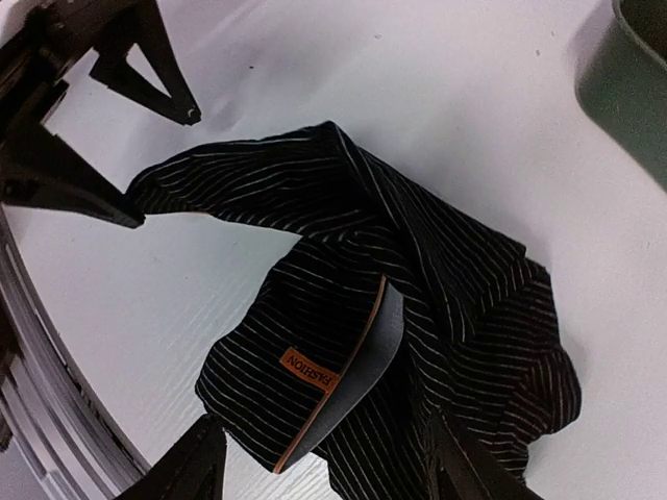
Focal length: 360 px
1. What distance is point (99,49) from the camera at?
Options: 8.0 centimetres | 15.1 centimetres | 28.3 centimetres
15.1 centimetres
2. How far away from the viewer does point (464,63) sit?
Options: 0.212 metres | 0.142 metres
0.212 metres
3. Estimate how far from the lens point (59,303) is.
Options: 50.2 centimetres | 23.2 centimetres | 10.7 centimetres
23.2 centimetres
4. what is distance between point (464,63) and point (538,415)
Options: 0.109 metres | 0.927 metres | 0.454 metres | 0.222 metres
0.222 metres
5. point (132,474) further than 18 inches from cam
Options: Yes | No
No
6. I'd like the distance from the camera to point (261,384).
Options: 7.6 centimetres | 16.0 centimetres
16.0 centimetres
